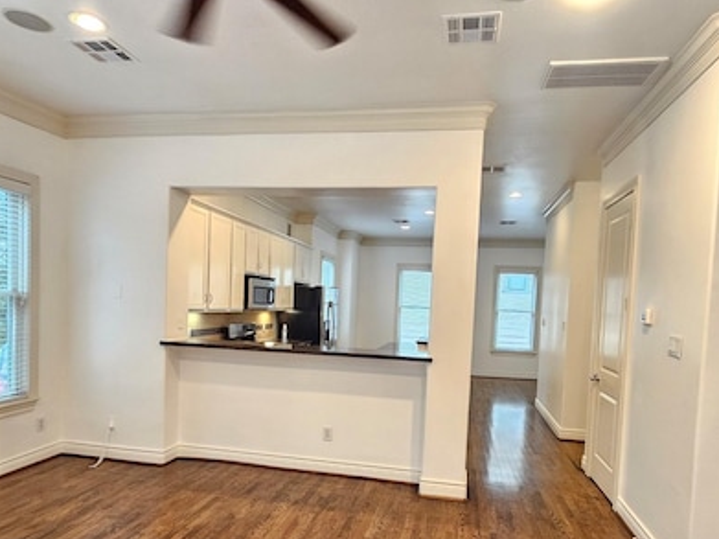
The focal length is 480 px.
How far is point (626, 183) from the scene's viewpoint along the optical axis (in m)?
3.47

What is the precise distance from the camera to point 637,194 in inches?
128

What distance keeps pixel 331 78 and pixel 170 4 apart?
3.26 feet

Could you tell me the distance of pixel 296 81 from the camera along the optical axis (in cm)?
318

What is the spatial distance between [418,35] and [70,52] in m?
2.03

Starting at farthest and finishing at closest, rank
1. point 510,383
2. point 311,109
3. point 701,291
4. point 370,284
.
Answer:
1. point 370,284
2. point 510,383
3. point 311,109
4. point 701,291

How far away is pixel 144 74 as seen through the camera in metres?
3.26

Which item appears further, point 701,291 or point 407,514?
point 407,514

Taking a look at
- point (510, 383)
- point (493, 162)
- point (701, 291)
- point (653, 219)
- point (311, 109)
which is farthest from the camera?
point (510, 383)

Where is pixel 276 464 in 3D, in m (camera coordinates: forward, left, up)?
(3.80, 0.67, -1.62)

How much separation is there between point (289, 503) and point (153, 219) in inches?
95.8

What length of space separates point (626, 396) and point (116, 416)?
12.9 feet

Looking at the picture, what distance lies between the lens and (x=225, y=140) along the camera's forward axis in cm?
385

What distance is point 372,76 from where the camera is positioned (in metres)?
3.04

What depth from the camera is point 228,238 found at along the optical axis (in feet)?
16.6

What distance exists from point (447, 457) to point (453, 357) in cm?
72

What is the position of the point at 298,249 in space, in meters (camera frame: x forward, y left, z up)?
(7.05, 0.85, 0.24)

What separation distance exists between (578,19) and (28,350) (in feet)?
13.9

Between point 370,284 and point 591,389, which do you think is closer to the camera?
point 591,389

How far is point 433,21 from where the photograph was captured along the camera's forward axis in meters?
2.46

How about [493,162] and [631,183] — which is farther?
[493,162]

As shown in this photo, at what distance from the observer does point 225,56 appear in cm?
291

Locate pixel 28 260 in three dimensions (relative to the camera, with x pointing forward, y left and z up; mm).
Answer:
(3785, 2511, 40)
